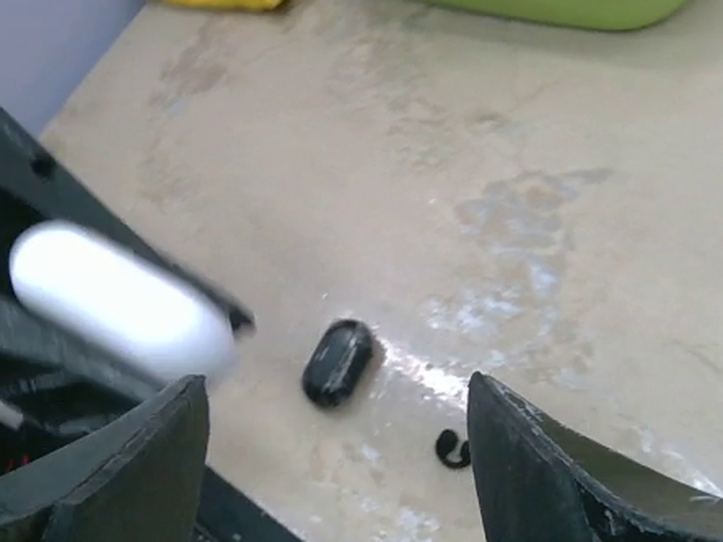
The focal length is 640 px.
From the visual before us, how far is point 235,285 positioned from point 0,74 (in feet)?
1.291

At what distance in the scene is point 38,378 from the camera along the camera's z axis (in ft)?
0.587

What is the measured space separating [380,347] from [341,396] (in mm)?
50

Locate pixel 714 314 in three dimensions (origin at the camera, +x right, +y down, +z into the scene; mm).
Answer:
(221, 28, 405)

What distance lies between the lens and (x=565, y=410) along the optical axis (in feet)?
1.329

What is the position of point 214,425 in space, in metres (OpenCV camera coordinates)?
(-0.112, 0.118, 0.478)

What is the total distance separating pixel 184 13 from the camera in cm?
72.6

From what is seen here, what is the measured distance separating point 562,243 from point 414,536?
0.739 feet

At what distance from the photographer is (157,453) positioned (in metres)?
0.105

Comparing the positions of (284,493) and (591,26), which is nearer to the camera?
(284,493)

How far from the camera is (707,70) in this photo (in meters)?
0.486

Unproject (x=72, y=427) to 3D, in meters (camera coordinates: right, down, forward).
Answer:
(-0.095, 0.052, 0.205)

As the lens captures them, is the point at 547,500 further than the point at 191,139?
No

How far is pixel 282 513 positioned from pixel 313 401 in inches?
3.15

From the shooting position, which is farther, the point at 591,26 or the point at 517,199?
the point at 591,26

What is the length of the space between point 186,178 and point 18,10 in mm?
282

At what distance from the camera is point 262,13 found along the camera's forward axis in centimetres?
68.1

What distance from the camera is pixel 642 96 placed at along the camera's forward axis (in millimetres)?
494

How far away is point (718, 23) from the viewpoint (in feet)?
1.647

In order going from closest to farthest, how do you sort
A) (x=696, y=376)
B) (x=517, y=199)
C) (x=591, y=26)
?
(x=696, y=376) → (x=517, y=199) → (x=591, y=26)

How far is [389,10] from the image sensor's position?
0.621 meters

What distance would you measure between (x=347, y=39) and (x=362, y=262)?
245mm

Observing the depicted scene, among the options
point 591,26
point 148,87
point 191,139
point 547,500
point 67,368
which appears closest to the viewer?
point 547,500
